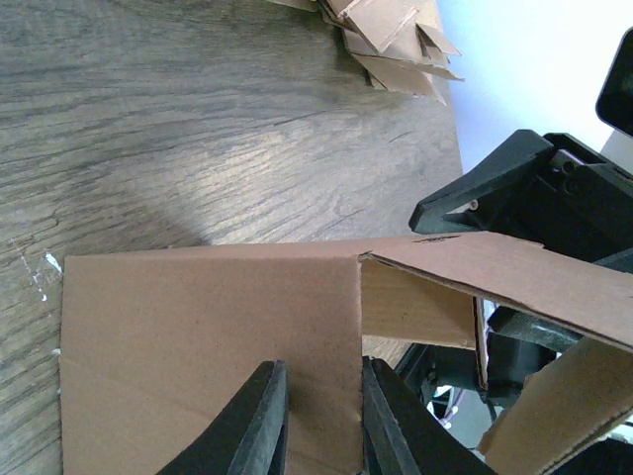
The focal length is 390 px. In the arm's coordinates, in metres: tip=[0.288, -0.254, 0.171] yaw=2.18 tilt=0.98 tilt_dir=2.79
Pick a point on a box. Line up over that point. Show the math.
Box: at (168, 329)
Spot straight below the gripper: (322, 382)
Gap right in the image ~ -0.006 m
Gap up in the image ~ 0.008 m
Image right, in the arm's axes = (cos(yaw), sin(yaw)) = (cos(2.18), sin(2.18)) = (-0.572, 0.820)
Image up, in the arm's axes = (-sin(yaw), cos(yaw)) = (-0.820, -0.572)
Move = gap right * image right + gap up * image up = -0.006 * (-0.572, 0.820) + 0.008 * (-0.820, -0.572) = (-0.003, -0.009) m
Goal = tip + move = (0.288, -0.254) + (-0.003, -0.009) = (0.285, -0.263) m
Length of the move = sqrt((-0.003)**2 + (-0.009)**2) = 0.009 m
Lined up before moving (within 0.02 m)? 0.009 < 0.02, so yes
